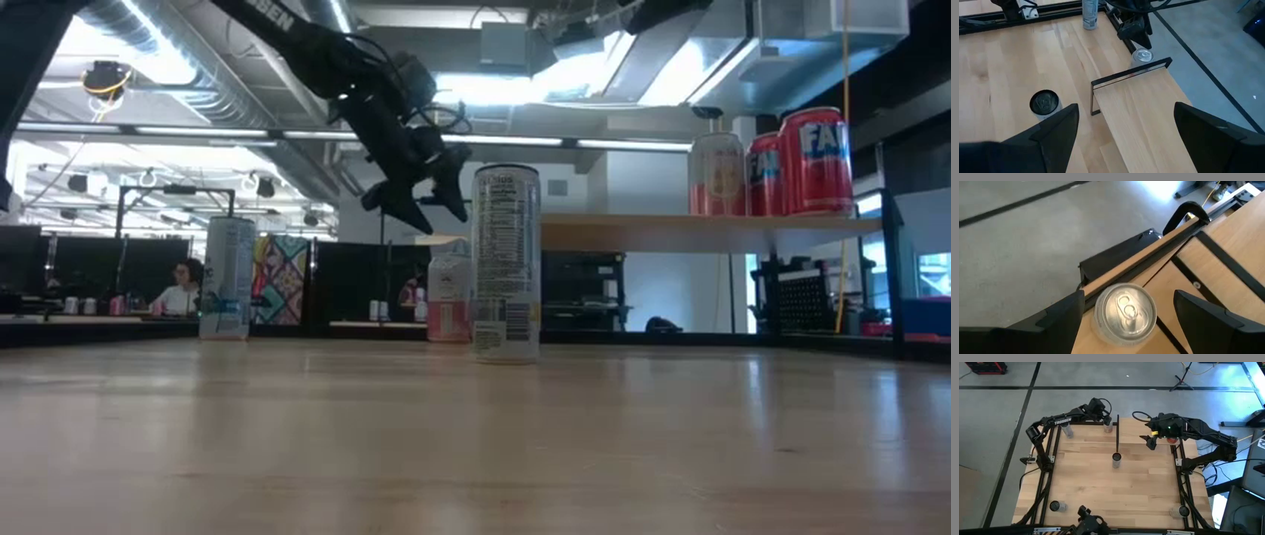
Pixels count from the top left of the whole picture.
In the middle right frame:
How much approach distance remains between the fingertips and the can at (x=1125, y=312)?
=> 2.6 cm
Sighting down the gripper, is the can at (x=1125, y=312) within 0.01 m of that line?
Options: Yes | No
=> No
